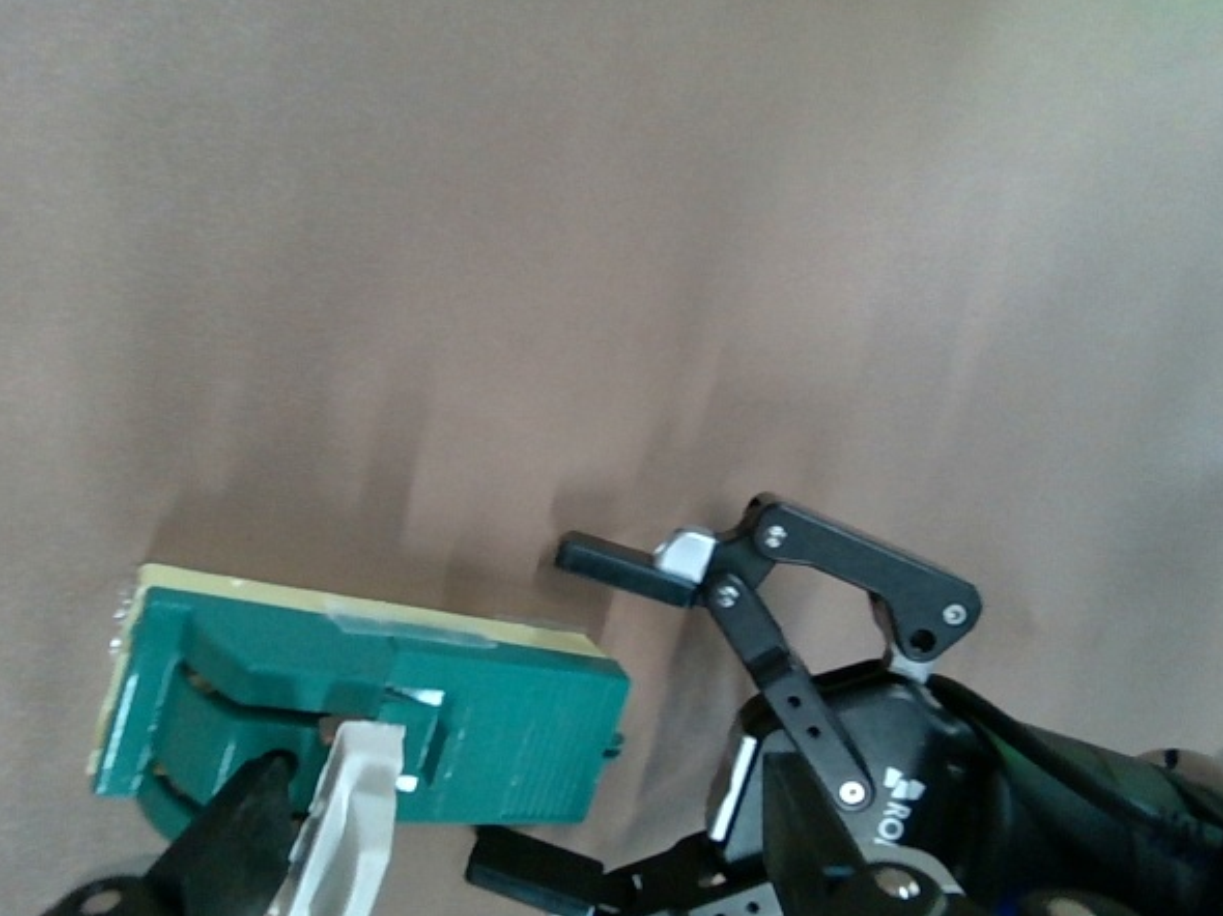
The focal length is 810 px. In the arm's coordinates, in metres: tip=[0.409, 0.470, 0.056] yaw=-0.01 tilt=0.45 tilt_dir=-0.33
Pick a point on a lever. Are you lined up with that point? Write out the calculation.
Lever: at (345, 836)
Spot straight below the gripper: (480, 700)
Gap right in the picture ≈ -0.038 m
Gap up in the picture ≈ 0.005 m, ignoring height (the point only appears below the landing spot because of the viewpoint)
Picture right, in the arm's axes = (cos(yaw), sin(yaw)) = (cos(-0.01), sin(-0.01)) = (1.000, -0.010)
Picture up, in the arm's axes = (-sin(yaw), cos(yaw)) = (0.010, 1.000)
Move = gap right · picture right + gap up · picture up = -0.038 · (1.000, -0.010) + 0.005 · (0.010, 1.000) = (-0.038, 0.005) m
New position = tip + move = (0.409, 0.470) + (-0.038, 0.005) = (0.371, 0.475) m
Distance to move = √((-0.038)² + 0.005²) = 0.038 m
Lined up (within 0.02 m)? 0.038 ≥ 0.02, so no
